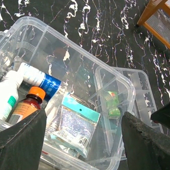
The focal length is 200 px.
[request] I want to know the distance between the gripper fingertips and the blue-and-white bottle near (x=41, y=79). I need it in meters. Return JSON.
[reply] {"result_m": 0.226}
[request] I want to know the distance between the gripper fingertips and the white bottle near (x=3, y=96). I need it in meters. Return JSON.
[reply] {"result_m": 0.200}
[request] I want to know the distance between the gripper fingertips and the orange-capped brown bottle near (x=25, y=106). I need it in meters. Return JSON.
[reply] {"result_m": 0.191}
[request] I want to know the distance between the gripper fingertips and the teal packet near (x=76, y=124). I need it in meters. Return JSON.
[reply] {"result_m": 0.195}
